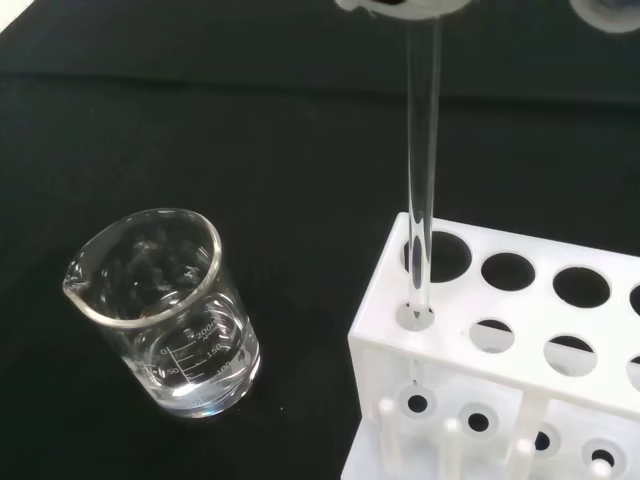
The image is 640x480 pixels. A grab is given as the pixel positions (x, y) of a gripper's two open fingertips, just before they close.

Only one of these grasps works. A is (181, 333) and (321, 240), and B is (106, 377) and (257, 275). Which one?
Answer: B

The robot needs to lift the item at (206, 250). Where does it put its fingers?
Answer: [[75, 351], [247, 256]]

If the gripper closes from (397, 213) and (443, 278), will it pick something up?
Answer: No

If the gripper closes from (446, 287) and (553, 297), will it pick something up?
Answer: No

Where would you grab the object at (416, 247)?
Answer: [[383, 257], [459, 258]]

